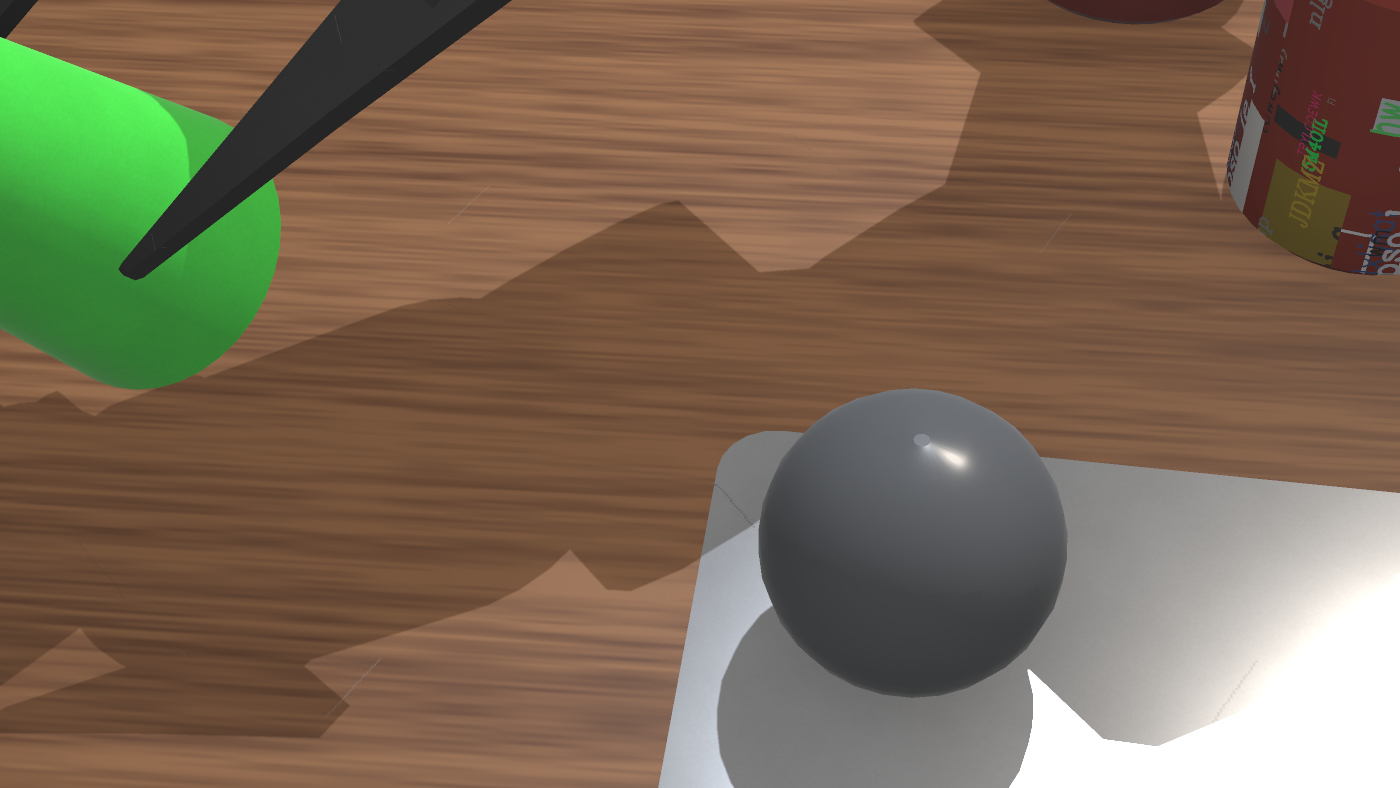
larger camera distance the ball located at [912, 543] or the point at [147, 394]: The point at [147, 394]
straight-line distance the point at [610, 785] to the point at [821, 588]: 6.7 centimetres
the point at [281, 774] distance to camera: 45.1 centimetres
